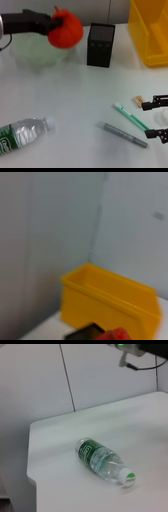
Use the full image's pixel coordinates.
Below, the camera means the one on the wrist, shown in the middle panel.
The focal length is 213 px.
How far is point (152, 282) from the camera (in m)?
0.757
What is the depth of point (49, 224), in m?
0.511
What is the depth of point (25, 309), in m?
0.532
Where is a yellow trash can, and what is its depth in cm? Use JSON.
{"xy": [109, 304], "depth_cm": 42.9}
